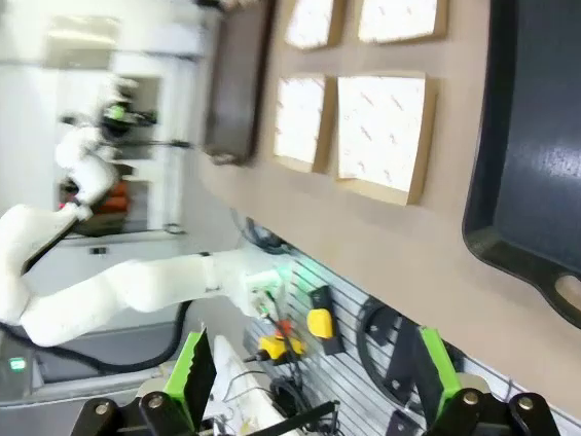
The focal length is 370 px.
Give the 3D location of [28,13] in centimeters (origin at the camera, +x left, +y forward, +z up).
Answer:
(273.4, 277.0, 214.7)

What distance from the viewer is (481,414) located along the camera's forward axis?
0.295 ft

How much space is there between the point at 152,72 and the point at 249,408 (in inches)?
145.03

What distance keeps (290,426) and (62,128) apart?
3838mm

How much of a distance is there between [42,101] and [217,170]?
3421 mm

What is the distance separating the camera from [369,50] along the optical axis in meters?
0.452

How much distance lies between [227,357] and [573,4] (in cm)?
120.0

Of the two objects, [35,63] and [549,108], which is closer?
[549,108]

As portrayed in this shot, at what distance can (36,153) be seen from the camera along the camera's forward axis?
10.583 ft

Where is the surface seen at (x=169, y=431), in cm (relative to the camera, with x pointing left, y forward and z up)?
(3.1, 8.1, -5.4)

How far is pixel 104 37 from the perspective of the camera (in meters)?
3.278

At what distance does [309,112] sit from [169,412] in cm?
51.7

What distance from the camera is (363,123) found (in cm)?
45.7

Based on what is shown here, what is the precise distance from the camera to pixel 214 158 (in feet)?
2.823

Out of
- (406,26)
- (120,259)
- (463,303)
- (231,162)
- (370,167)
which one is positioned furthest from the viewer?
(120,259)

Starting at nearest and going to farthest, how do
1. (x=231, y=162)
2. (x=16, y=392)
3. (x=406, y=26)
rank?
(x=406, y=26)
(x=231, y=162)
(x=16, y=392)

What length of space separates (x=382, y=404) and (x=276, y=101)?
60.9 cm

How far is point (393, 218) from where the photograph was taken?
436 millimetres

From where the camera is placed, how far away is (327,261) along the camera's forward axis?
0.548 metres

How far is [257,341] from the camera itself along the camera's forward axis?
3.394ft

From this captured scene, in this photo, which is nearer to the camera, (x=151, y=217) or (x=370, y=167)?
(x=370, y=167)

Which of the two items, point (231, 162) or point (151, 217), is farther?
point (151, 217)

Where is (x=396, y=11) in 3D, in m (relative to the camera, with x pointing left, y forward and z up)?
(-0.128, 0.403, 0.257)
